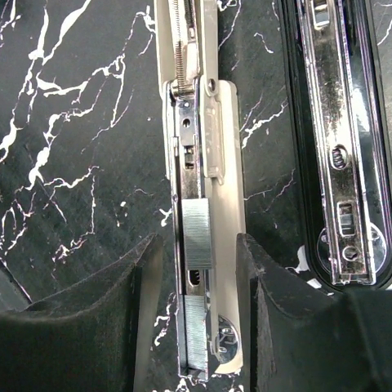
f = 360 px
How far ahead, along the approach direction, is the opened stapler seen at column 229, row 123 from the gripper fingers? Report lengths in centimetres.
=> ~5.6 centimetres
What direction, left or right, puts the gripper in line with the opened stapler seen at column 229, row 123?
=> right
